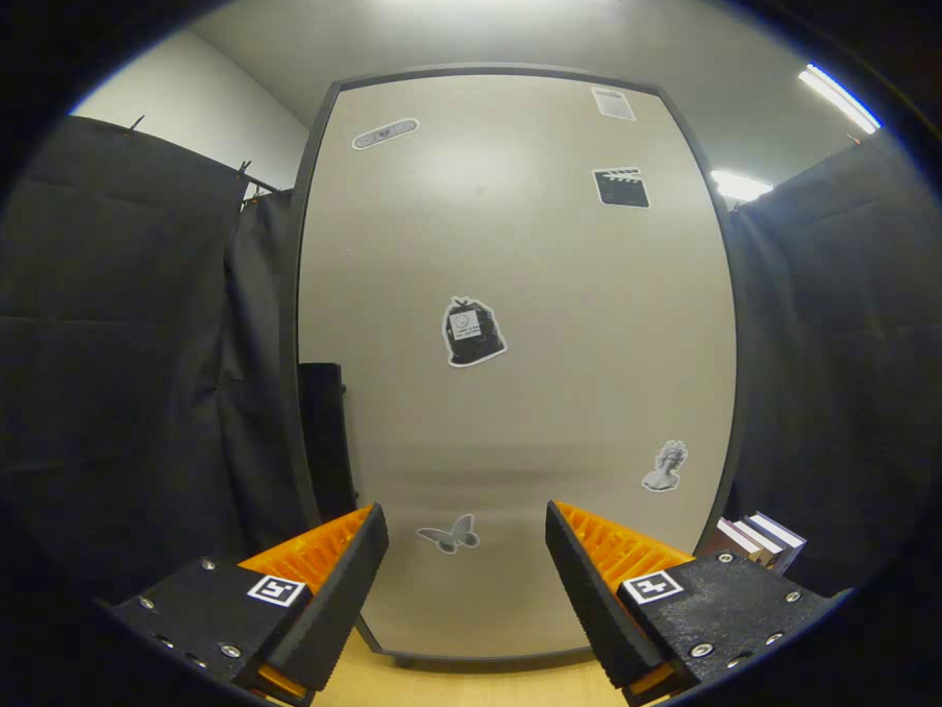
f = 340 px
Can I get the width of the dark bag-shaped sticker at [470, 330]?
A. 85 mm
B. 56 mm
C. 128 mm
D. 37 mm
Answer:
D
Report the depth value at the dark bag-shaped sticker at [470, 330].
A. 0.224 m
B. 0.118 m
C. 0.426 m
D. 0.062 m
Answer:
A
